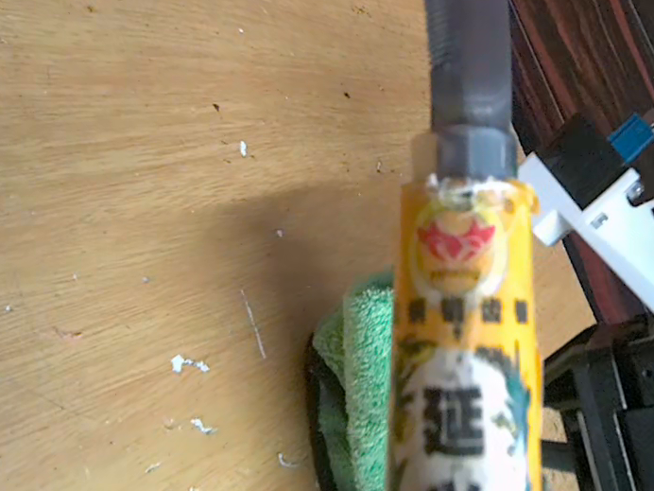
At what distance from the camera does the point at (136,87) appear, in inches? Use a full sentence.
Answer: The point at (136,87) sits 12.1 in from the camera.
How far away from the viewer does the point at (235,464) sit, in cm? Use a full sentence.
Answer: The distance between the lens and the point at (235,464) is 28.1 cm.
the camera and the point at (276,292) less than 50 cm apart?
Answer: yep
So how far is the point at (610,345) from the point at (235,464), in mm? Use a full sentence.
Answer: The segment joining the point at (610,345) and the point at (235,464) has a length of 158 mm.
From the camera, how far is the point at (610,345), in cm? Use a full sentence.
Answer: In camera coordinates, the point at (610,345) has a depth of 21.5 cm.
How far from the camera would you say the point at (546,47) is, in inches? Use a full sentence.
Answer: The camera sees the point at (546,47) at a depth of 24.3 in.
